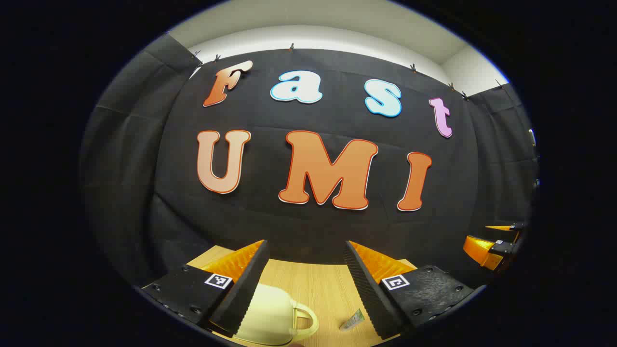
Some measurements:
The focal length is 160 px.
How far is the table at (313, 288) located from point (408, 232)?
580 millimetres

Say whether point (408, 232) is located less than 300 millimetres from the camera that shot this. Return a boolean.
false

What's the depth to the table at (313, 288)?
495 millimetres

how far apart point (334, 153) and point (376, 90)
450 millimetres

